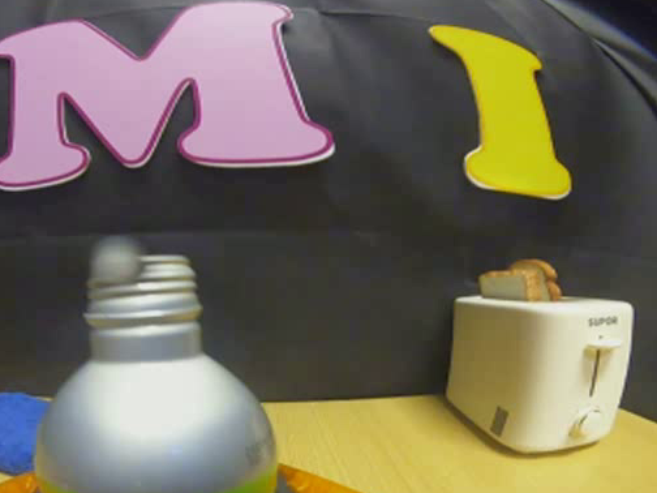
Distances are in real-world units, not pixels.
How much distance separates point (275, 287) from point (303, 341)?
7.2 cm

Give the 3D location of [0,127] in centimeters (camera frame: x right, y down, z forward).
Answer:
(-33.9, -17.6, 34.1)

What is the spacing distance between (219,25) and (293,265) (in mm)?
312

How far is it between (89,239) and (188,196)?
11.6 centimetres

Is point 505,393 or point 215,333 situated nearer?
point 505,393

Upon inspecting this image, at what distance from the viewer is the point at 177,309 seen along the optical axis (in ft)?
0.303

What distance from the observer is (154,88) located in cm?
38.0

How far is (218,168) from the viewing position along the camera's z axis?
398 millimetres

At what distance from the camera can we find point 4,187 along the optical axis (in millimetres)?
344

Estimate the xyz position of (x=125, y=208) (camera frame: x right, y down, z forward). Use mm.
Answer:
(-199, -49, 381)

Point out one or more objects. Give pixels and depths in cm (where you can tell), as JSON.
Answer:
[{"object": "white toaster", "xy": [539, 373]}, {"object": "bottle", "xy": [158, 453], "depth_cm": 7.2}]

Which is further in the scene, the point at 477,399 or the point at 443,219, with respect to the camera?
the point at 443,219

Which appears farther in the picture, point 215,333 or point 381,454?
point 215,333

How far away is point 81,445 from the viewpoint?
69 millimetres

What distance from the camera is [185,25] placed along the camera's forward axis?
0.389 meters

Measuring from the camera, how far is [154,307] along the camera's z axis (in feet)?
0.290

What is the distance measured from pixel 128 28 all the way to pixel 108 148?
175 mm

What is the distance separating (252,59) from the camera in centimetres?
40.3
